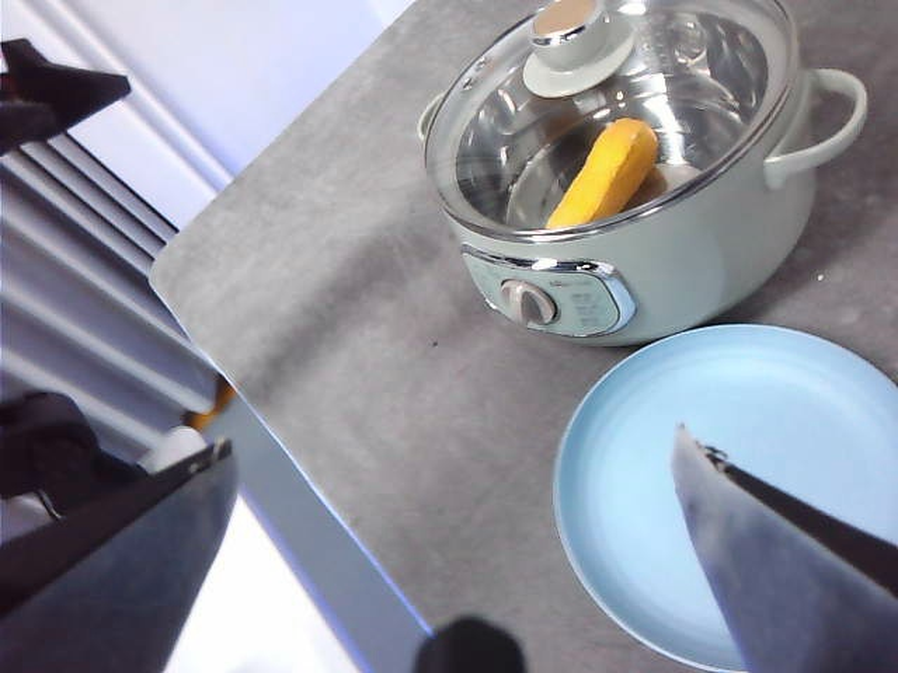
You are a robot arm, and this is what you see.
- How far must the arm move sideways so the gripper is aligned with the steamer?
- right: 6 in
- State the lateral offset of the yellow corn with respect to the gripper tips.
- right: 4 in
